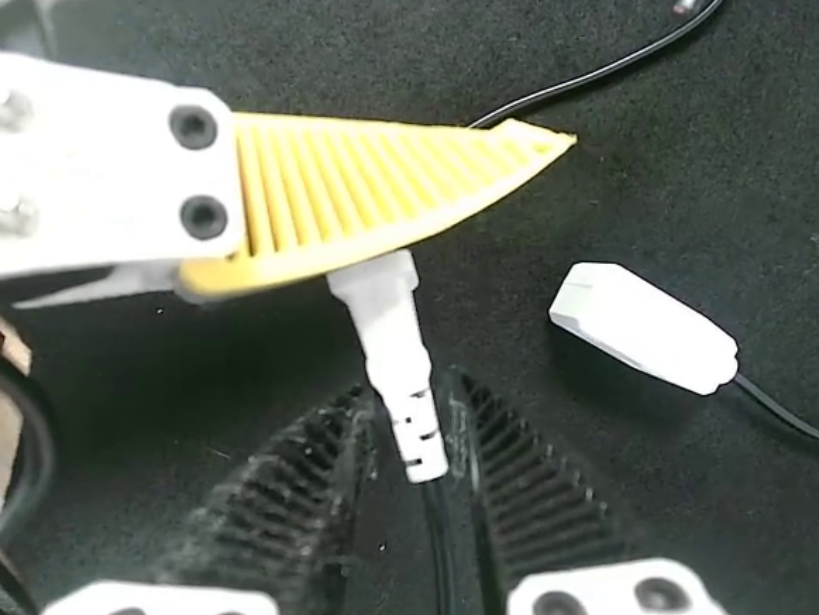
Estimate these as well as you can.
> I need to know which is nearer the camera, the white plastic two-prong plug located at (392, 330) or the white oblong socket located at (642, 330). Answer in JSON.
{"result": "white plastic two-prong plug"}
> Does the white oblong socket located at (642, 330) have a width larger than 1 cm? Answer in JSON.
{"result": true}
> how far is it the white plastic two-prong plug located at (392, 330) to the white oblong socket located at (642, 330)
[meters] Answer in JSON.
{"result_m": 0.089}
